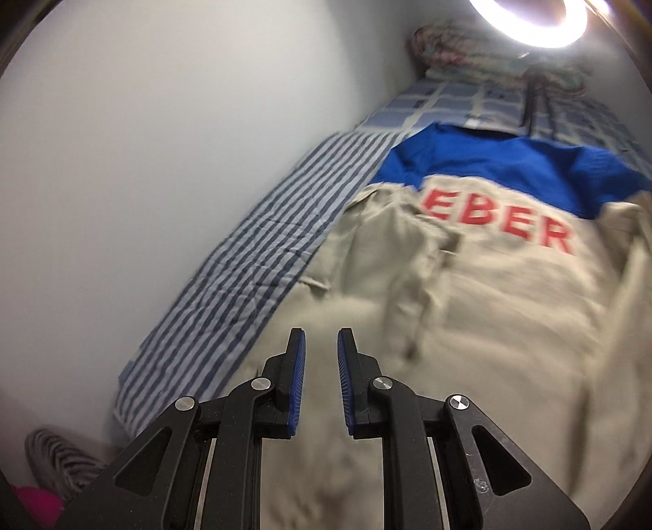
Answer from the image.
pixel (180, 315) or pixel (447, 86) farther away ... pixel (447, 86)
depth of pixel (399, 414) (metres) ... 0.061
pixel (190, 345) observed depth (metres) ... 0.309
